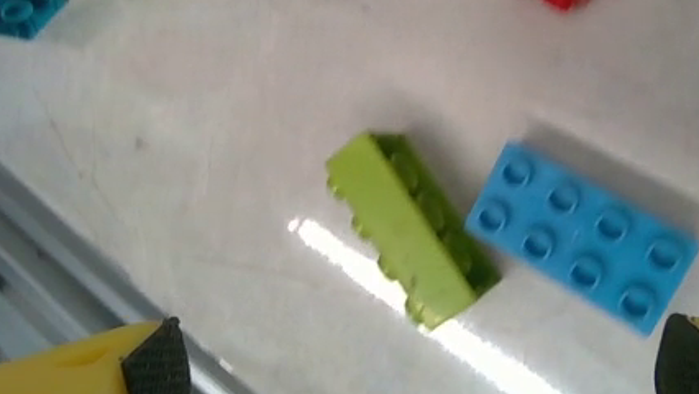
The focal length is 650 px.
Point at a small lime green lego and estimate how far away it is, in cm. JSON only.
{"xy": [402, 214], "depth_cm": 20.1}
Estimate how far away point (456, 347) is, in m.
0.23
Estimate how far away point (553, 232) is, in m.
0.20
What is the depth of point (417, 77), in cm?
23.5
